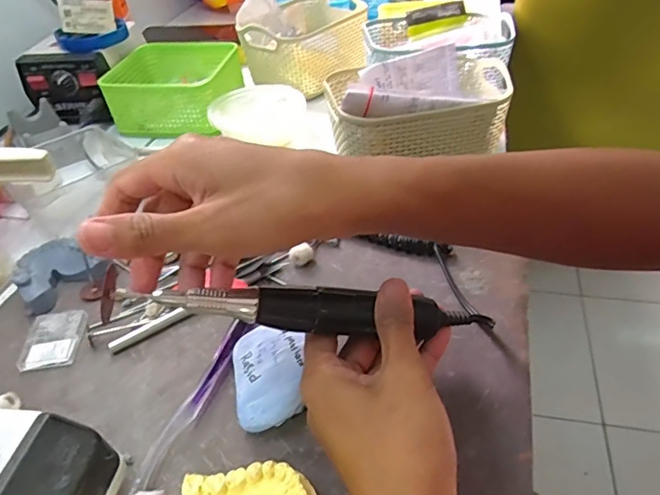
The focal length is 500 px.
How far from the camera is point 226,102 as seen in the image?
0.553 m

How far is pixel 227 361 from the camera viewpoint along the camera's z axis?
12.99 inches

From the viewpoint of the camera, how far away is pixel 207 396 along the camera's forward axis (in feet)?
1.044

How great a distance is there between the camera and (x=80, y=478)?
24.0 cm

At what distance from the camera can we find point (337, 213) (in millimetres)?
234

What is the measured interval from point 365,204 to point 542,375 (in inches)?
44.23

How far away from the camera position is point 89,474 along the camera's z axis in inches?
9.61

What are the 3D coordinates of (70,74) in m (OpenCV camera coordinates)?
(-0.293, -0.197, 0.588)

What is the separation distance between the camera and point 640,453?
41.81 inches

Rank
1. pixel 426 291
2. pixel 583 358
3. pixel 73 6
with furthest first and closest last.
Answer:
pixel 583 358
pixel 73 6
pixel 426 291

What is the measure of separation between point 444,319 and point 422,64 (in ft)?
1.031

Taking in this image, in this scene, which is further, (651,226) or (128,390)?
(128,390)

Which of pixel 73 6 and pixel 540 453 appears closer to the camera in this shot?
pixel 73 6

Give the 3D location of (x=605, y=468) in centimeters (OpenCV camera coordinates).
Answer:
(60.0, 48.1, 104.2)

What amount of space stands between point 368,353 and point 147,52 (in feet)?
1.733

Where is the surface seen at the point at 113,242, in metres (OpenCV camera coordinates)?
(-0.096, -0.002, 0.229)

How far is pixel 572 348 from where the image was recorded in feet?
3.914

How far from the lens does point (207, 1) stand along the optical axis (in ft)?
2.938

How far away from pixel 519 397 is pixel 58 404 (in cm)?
29.0

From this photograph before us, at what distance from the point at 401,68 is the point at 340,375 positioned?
36.3 centimetres

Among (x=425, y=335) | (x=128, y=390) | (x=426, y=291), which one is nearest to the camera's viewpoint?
(x=425, y=335)

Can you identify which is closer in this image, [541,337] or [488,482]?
[488,482]

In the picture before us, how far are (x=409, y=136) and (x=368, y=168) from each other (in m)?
0.210
